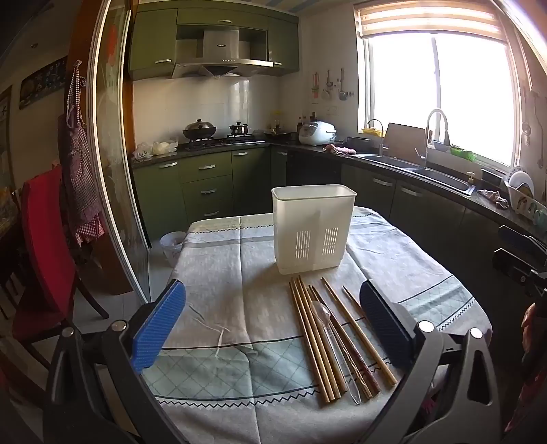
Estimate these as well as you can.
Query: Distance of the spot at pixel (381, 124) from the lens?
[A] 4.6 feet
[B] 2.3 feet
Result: A
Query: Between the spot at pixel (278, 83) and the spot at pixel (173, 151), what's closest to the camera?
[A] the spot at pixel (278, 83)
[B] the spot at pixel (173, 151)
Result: B
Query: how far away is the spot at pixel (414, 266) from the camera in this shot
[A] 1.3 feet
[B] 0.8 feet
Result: A
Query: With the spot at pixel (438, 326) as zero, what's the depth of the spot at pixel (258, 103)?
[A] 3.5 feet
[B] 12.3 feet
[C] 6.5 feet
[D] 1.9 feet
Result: C
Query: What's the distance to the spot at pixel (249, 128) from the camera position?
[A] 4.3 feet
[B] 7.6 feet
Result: B
